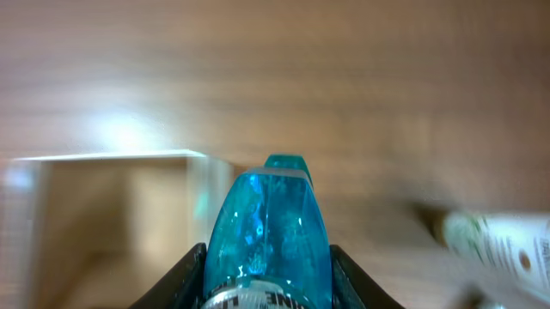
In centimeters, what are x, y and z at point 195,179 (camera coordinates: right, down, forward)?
(-10.0, 3.4, 36.2)

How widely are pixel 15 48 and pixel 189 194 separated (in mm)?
363

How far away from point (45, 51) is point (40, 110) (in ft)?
0.304

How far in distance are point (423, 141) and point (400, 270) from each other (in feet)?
0.510

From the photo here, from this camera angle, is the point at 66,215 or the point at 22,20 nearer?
the point at 66,215

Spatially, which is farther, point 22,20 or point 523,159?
point 22,20

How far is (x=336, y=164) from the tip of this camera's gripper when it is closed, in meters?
0.263

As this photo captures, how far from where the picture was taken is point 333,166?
0.344 metres

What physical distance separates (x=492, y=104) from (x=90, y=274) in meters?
0.550

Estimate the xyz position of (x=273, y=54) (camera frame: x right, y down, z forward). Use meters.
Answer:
(0.002, -0.133, 0.373)

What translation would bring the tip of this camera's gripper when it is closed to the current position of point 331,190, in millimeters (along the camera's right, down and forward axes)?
(72, 11, 246)

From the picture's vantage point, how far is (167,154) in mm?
372

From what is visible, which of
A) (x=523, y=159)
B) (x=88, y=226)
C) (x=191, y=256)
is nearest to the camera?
(x=191, y=256)

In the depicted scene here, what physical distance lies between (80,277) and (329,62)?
17.02 inches

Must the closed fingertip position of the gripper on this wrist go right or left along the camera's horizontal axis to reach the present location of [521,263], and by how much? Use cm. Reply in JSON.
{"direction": "right", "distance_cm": 17.9}

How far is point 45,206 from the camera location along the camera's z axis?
0.383m

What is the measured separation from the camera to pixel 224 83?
37.6cm

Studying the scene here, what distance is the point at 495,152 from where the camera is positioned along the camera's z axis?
0.325m

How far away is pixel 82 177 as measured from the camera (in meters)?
0.382

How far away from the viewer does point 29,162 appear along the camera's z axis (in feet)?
1.295

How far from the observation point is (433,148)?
333 mm

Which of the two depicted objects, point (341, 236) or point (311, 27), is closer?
point (341, 236)

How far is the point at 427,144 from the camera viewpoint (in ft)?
1.099

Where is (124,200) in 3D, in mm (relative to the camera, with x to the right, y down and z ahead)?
(-197, 62, 369)

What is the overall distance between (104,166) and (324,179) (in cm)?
29.6

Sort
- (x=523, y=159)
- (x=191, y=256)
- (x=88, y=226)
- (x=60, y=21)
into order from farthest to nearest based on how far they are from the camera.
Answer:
(x=60, y=21) > (x=88, y=226) > (x=523, y=159) > (x=191, y=256)

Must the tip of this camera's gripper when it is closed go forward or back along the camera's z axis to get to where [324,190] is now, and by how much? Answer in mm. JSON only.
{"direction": "forward", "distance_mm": 247}
